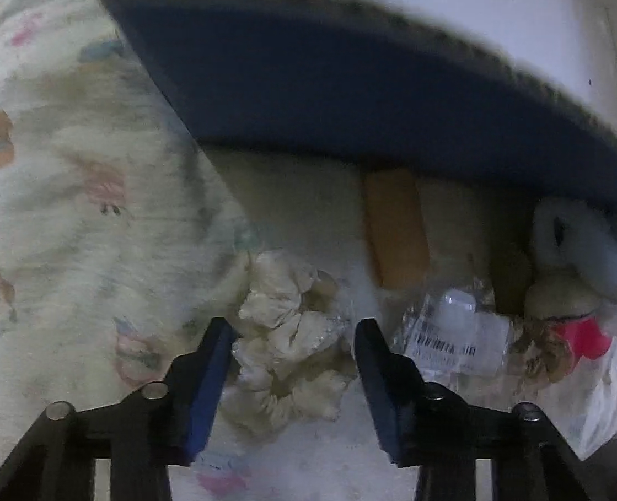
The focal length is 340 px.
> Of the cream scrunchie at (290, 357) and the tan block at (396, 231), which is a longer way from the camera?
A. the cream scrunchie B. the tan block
B.
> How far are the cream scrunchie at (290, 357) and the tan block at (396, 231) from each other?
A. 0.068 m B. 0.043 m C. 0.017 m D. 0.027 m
A.
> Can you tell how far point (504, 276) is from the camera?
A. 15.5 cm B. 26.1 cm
A.
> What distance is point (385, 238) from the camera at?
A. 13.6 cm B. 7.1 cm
A.
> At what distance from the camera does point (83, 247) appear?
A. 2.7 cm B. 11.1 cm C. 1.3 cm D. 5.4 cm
B.
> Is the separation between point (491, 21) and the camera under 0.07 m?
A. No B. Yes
A.
